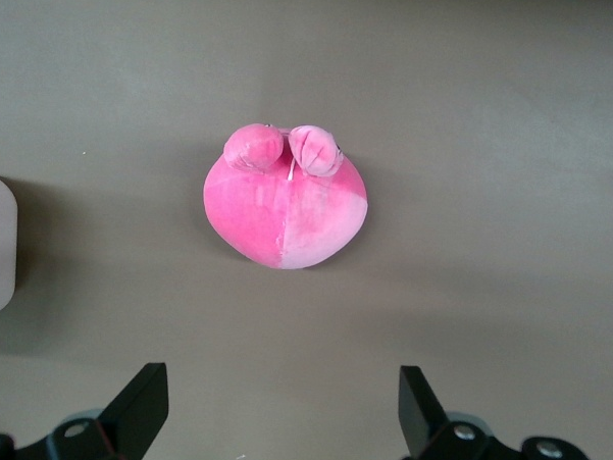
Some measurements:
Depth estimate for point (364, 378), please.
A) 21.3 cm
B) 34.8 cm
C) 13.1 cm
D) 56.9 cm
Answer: D) 56.9 cm
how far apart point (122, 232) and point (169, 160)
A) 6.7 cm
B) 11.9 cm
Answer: B) 11.9 cm
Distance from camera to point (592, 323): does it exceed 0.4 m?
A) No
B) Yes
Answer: B) Yes
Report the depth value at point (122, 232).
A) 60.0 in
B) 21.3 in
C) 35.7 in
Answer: B) 21.3 in
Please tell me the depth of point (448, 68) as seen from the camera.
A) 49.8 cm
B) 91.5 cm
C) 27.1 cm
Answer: A) 49.8 cm
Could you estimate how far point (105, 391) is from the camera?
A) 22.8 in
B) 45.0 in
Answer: A) 22.8 in
